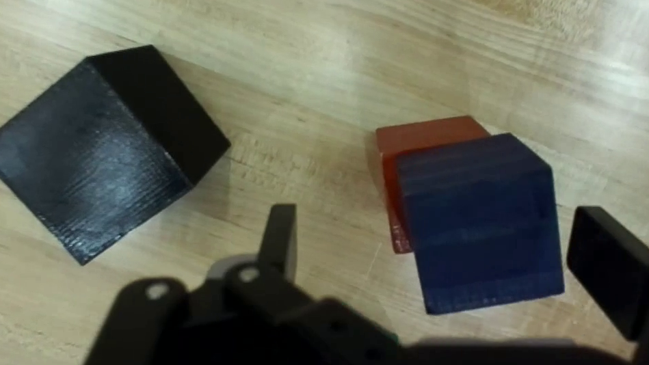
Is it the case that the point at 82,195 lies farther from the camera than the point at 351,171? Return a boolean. False
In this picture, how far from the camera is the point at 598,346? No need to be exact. Around 30 centimetres.
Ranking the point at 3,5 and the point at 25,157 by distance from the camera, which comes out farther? That would be the point at 3,5.
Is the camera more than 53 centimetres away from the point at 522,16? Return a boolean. False
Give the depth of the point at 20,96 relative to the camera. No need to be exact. Approximately 27 centimetres.
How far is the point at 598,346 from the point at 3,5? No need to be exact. It comes to 38 centimetres.
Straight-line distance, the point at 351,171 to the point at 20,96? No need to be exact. Looks like 18 centimetres.
